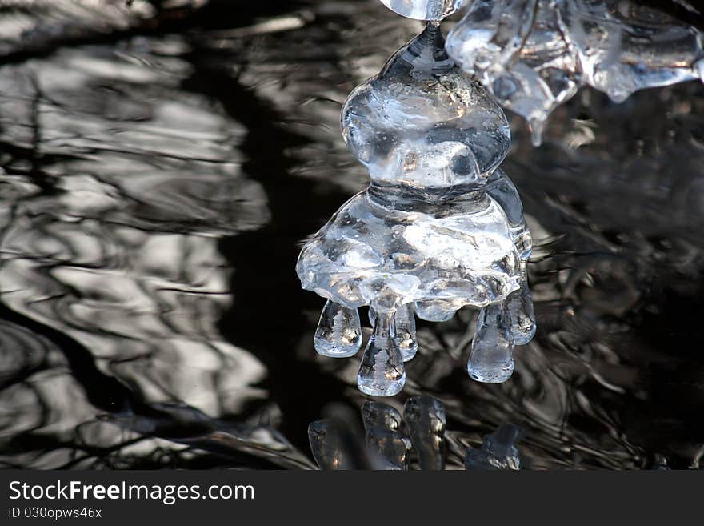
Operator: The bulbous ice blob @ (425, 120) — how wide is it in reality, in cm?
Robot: 6.7
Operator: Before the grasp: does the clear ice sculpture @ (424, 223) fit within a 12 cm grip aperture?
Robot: yes
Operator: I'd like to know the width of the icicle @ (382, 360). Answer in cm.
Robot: 1.8
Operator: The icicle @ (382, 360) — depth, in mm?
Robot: 730
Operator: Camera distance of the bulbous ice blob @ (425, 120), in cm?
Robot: 67.5
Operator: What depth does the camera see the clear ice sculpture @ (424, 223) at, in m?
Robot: 0.702
